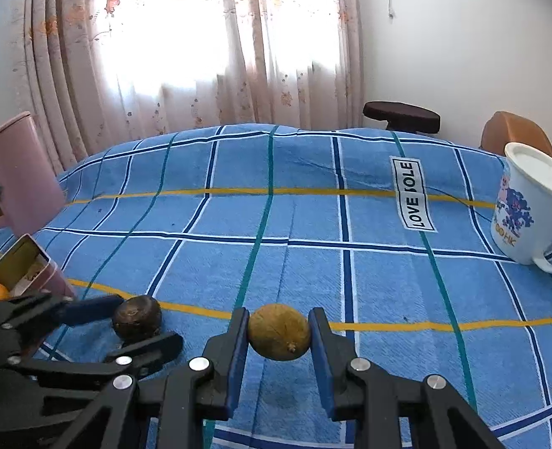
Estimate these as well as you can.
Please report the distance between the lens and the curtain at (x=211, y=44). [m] Approximately 1.041 m
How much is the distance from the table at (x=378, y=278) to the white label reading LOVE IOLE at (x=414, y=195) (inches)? Approximately 4.9 in
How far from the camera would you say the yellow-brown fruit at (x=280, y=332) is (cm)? Approximately 10.0 cm
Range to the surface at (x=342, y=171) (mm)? Approximately 270 mm
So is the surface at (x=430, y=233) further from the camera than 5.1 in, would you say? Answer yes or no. Yes
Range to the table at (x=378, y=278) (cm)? Approximately 17.8 cm
